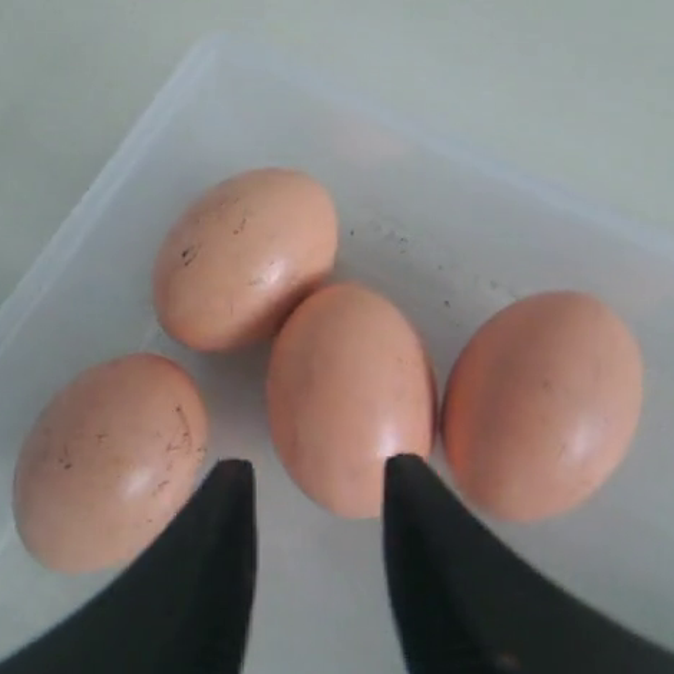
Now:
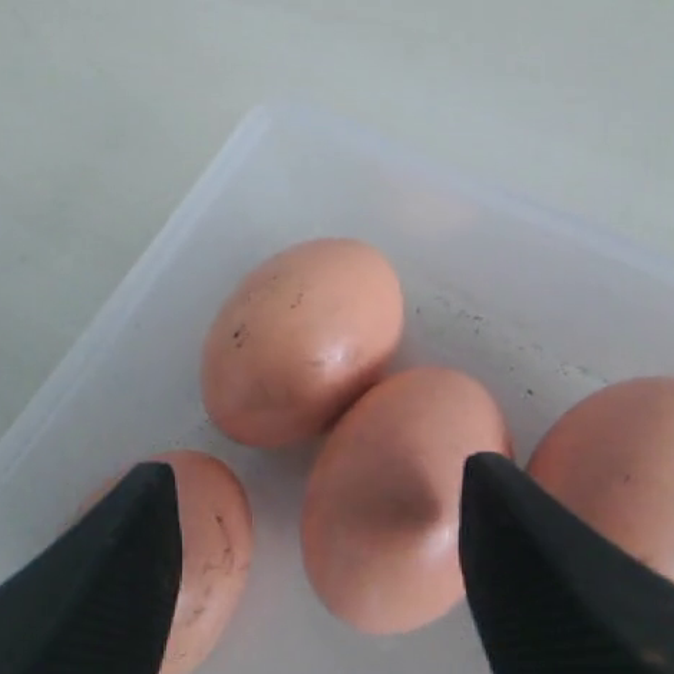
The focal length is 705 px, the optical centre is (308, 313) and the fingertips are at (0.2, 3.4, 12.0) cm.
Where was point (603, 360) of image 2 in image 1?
[512, 276]
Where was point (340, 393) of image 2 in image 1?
[279, 306]
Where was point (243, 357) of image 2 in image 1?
[190, 276]
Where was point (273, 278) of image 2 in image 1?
[219, 204]
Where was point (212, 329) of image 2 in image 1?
[164, 246]
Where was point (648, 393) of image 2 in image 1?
[549, 309]
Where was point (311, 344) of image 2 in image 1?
[253, 267]
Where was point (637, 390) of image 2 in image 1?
[539, 306]
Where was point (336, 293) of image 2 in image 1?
[276, 220]
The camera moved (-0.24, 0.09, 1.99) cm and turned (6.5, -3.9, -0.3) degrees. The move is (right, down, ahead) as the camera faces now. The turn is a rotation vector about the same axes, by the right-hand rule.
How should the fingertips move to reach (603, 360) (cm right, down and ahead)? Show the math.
In image 1: (512, 276)
Lens distortion: small
Corrected for the turn = (512, 276) rotated by (-6.5, 3.9, 0.3) degrees = (565, 357)
Shift in x = 565 - 603 = -38 px
Pixels from centre = 565 - 308 = 257 px
Depth = (focal length * move right - pixels from centre * move ahead) / shift = (705 * (-0.24) - 257 * 1.99) / (-38) = (-169.2 - 511.43) / (-38) = -680.63 / (-38) = 17.9 cm
Right of the camera = (x - centre x) * depth / focal length = (603 - 308) * 17.9 / 705 = 7.5 cm
Down from the camera = (y - centre y) * depth / focal length = (360 - 313) * 17.9 / 705 = 1.2 cm
Offset = (right, down, depth) - fingertips = (7.5, 1.2, 17.9) - (0.2, 3.4, 12.0) = (7.3, -2.2, 5.9) cm
Would the fingertips close on that exact spot? no
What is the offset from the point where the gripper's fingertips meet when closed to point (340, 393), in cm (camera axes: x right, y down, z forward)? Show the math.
In image 1: (279, 306)
Lens distortion: small
Corrected for the turn = (279, 306) rotated by (-6.5, 3.9, 0.3) degrees = (327, 386)
Shift in x = 327 - 340 = -13 px
Pixels from centre = 327 - 308 = 19 px
Depth = (focal length * move right - pixels from centre * move ahead) / shift = (705 * (-0.24) - 19 * 1.99) / (-13) = (-169.2 - 37.81) / (-13) = -207.01 / (-13) = 15.9 cm
Right of the camera = (x - centre x) * depth / focal length = (340 - 308) * 15.9 / 705 = 0.7 cm
Down from the camera = (y - centre y) * depth / focal length = (393 - 313) * 15.9 / 705 = 1.8 cm
Offset = (right, down, depth) - fingertips = (0.7, 1.8, 15.9) - (0.2, 3.4, 12.0) = (0.5, -1.6, 3.9) cm
Would the fingertips close on that exact spot? no
